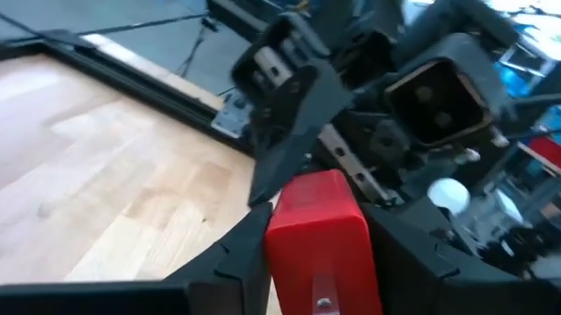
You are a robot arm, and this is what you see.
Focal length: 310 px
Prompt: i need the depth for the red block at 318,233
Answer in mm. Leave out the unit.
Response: 81

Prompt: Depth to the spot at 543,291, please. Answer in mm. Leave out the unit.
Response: 37

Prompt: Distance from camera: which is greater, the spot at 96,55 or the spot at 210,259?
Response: spot at 96,55

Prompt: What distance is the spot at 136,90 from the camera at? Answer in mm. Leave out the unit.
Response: 497

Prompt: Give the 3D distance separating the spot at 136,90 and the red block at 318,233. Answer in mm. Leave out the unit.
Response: 499

